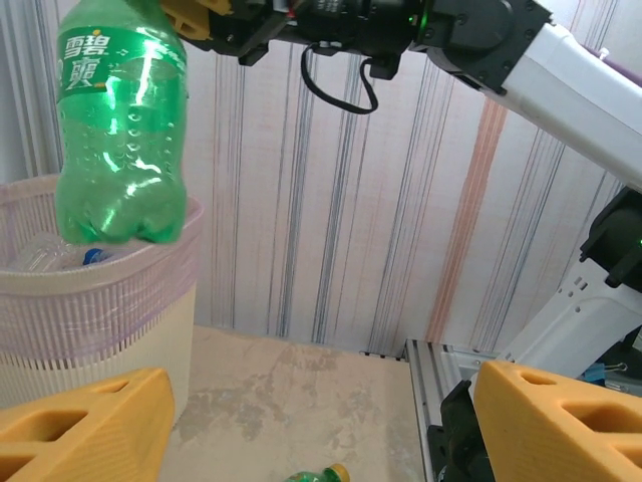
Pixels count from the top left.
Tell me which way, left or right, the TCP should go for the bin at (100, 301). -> left
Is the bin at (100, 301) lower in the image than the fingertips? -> No.
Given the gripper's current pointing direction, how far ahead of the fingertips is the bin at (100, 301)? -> 0.203 meters or so.
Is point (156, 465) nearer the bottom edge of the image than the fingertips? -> Yes.
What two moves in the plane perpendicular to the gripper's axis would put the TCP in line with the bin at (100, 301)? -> Move the gripper 0.187 meters to the left and 0.121 meters down.
